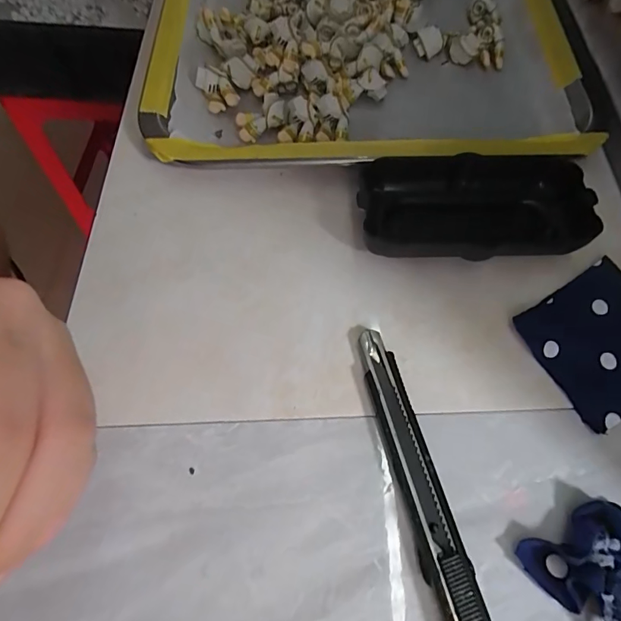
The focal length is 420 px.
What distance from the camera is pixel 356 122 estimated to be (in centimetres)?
25.3

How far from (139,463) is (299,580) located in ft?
0.251

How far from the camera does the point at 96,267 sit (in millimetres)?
215

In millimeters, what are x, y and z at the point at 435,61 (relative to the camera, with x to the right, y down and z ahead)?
(86, -170, 269)

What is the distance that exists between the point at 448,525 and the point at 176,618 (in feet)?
0.333

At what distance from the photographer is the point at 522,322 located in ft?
0.627

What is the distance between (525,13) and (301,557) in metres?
0.338

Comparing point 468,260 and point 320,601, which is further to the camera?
point 468,260

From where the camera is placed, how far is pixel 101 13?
693 mm

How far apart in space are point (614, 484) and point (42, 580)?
0.722ft

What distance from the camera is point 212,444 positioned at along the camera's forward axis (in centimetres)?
18.2

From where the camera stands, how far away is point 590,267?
204 millimetres

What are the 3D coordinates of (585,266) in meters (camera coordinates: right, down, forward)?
(0.141, -0.023, 0.204)

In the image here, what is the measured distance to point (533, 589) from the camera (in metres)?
0.156

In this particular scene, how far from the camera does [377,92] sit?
243 millimetres

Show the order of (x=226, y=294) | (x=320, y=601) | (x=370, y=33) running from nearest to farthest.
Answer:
(x=320, y=601) → (x=226, y=294) → (x=370, y=33)

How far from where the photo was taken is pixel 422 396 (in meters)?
0.185

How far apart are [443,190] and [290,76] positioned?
0.116m

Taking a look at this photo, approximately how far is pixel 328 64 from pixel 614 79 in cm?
17.8

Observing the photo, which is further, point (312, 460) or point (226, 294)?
point (226, 294)

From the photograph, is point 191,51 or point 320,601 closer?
point 320,601

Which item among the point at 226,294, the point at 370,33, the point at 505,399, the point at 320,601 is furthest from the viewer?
the point at 370,33

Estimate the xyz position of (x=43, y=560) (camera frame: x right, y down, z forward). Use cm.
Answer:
(-9.6, 9.0, 16.8)
